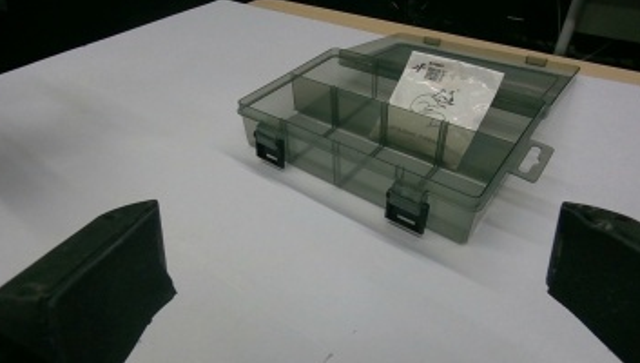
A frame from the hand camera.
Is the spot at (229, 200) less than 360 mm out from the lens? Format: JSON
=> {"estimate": true}
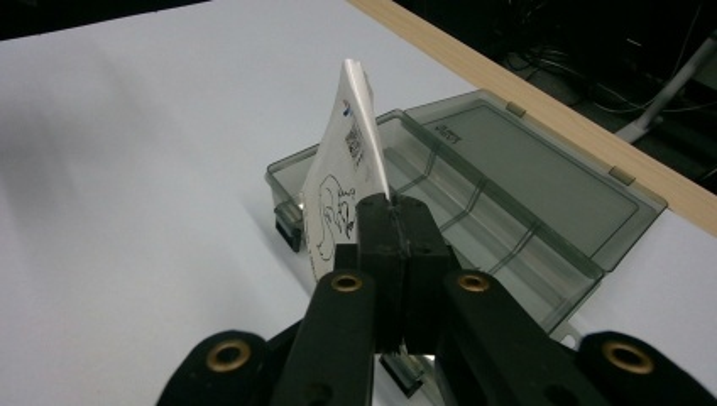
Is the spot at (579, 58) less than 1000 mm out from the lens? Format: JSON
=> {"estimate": false}
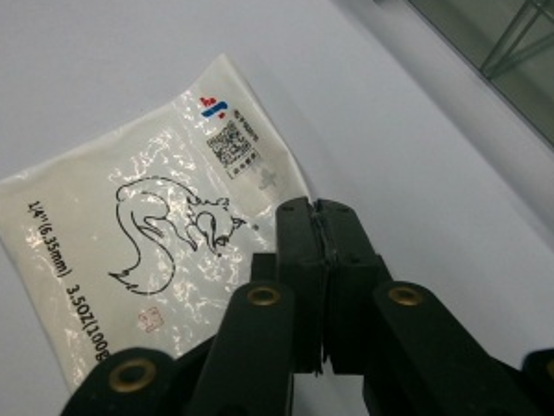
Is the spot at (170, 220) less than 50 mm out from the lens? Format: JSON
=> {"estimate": false}
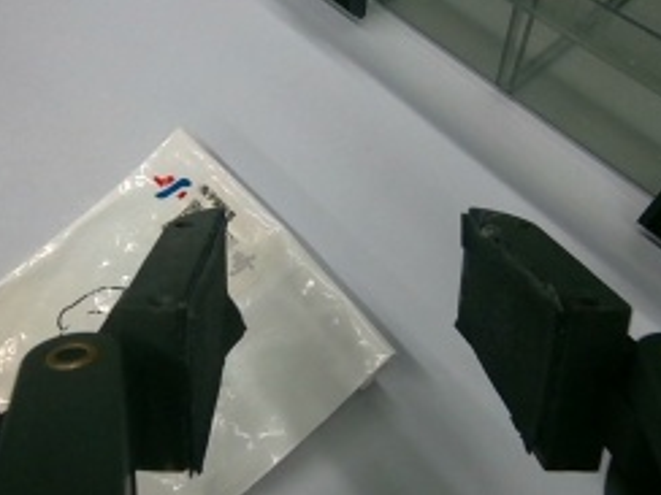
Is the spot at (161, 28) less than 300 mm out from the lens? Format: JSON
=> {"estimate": true}
